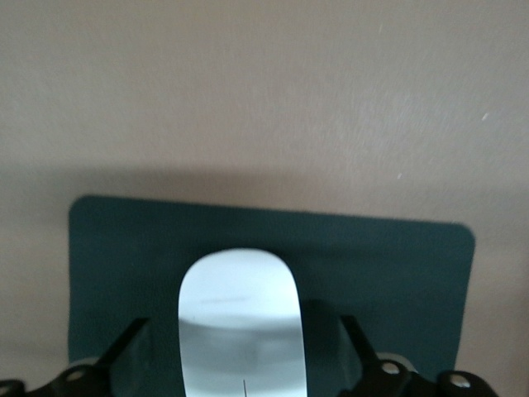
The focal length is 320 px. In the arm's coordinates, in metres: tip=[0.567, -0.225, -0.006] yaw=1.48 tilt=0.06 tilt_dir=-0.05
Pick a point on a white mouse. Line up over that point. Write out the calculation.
White mouse: pixel (240, 313)
Where the gripper would land: (246, 323)
Offset right in the image: about -0.002 m
Offset up in the image: about 0.012 m
Image right, in the arm's axes = (cos(yaw), sin(yaw)) = (cos(1.48), sin(1.48)) = (0.091, 0.996)
Image up, in the arm's axes = (-sin(yaw), cos(yaw)) = (-0.996, 0.091)
Move = offset right * image right + offset up * image up = -0.002 * (0.091, 0.996) + 0.012 * (-0.996, 0.091) = (-0.012, -0.001) m
Goal = tip + move = (0.567, -0.225) + (-0.012, -0.001) = (0.555, -0.226) m
Distance to move = sqrt((-0.012)^2 + (-0.001)^2) = 0.012 m
Lined up to begin with (within 0.02 m)? 0.012 < 0.02, so yes
